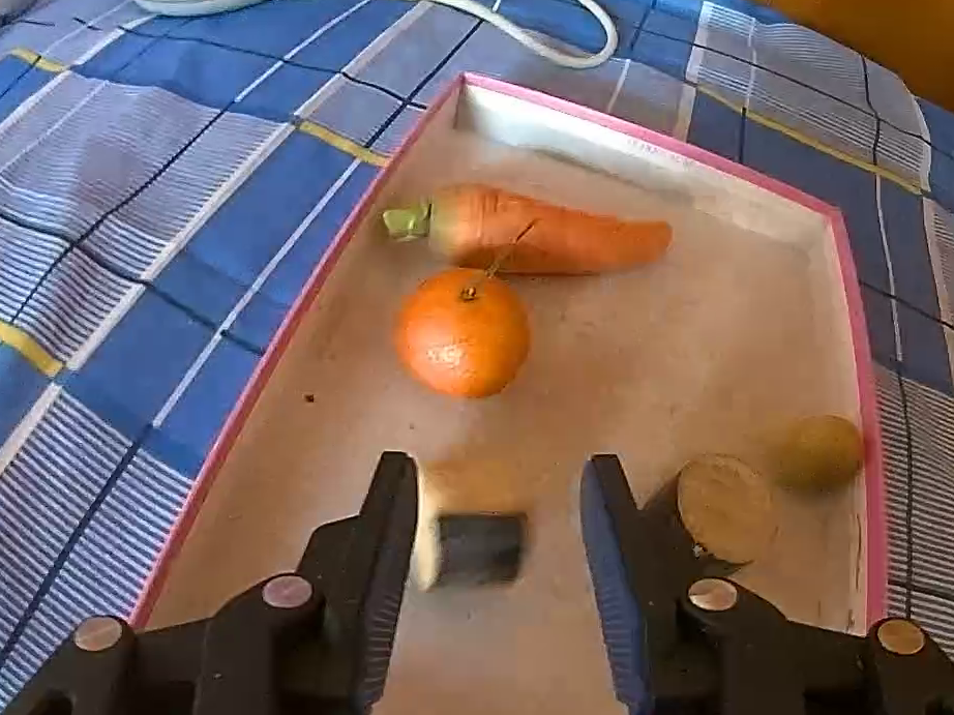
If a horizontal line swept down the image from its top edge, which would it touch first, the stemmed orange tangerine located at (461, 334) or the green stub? The green stub.
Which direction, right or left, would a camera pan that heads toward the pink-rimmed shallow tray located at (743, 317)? Right.
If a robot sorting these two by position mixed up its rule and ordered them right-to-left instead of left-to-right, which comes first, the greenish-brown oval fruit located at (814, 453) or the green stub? The greenish-brown oval fruit.
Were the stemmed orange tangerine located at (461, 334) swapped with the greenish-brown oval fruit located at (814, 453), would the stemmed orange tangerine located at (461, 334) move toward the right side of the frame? Yes.
